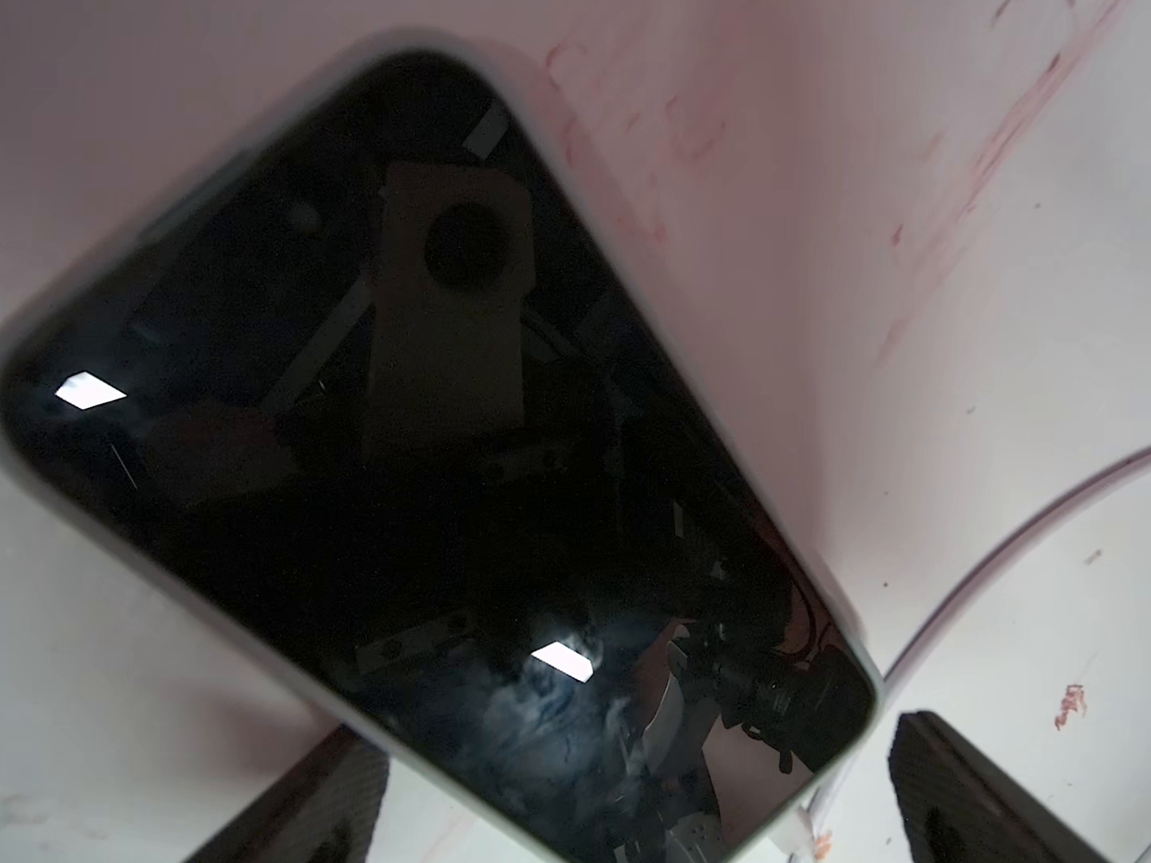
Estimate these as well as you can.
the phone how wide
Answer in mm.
About 73mm
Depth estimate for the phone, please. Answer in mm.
About 71mm
